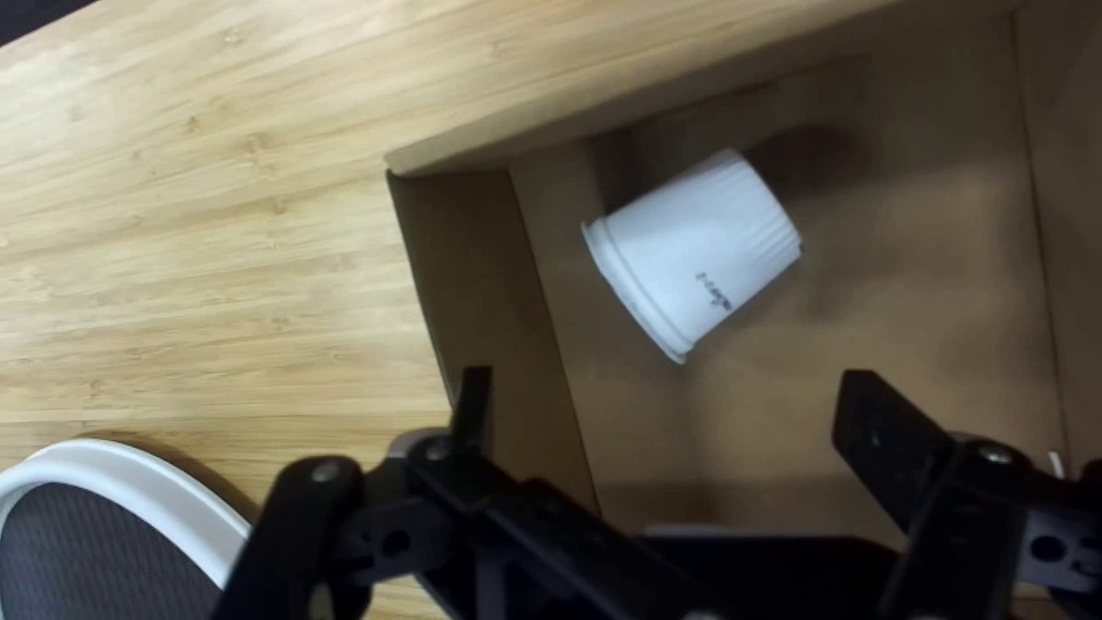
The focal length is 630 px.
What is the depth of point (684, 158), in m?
0.198
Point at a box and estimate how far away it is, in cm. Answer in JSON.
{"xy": [916, 132], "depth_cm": 17.3}
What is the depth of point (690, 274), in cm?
16.2
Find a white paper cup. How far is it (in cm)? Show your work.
Pixel: (694, 246)
Opposite edges: (622, 301), (769, 189)
Size in pixels = sqrt((769 - 622)^2 + (301 - 189)^2) = 185 px
Actual size ≈ 4.6 cm
Depth = focal length * actual size / size in pixels = 630 * 4.6 / 185 = 15.7 cm
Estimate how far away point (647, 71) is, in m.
0.122
